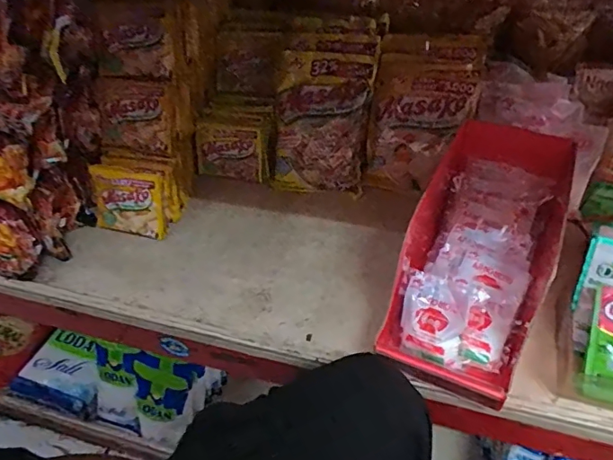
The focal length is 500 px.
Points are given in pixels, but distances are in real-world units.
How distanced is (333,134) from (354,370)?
0.304 metres

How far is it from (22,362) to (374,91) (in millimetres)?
816

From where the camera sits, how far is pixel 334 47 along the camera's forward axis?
592mm

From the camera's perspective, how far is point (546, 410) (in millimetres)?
407

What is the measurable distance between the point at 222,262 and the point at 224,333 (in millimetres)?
97

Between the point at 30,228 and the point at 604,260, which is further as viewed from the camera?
the point at 30,228

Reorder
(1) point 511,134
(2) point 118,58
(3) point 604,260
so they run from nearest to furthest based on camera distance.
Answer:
1. (3) point 604,260
2. (1) point 511,134
3. (2) point 118,58

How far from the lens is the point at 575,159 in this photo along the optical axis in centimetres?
49.2

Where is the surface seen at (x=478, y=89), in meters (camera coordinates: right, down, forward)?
(0.199, -0.162, 0.576)

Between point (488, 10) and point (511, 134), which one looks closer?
point (511, 134)

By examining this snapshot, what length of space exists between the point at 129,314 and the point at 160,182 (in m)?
0.154

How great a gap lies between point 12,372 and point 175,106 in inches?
27.07

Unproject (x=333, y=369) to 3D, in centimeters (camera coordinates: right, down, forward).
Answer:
(2.2, 11.3, 40.4)

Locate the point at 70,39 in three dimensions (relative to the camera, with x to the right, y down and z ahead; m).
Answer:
(-0.252, -0.203, 0.533)

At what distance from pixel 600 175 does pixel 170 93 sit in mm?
478

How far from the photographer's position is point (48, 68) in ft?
1.730

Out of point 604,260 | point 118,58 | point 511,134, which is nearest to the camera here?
point 604,260

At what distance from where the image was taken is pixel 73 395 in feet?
2.877

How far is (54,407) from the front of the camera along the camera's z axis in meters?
0.889

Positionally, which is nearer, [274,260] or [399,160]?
[274,260]

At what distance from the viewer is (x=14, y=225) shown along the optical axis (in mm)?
523

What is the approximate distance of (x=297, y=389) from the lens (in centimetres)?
40.1

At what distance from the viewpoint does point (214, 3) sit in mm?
620
